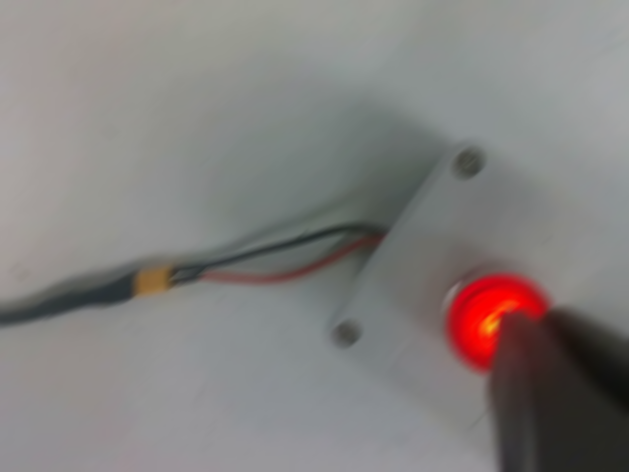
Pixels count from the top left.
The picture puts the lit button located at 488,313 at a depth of 14.7 cm.
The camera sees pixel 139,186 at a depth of 25.2 cm.
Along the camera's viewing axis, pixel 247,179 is 24.1 cm out.
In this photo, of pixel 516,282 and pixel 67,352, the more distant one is pixel 67,352.
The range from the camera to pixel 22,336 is 27.3 cm.
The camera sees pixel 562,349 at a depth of 8.3 cm.
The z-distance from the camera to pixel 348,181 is 23.3 cm.
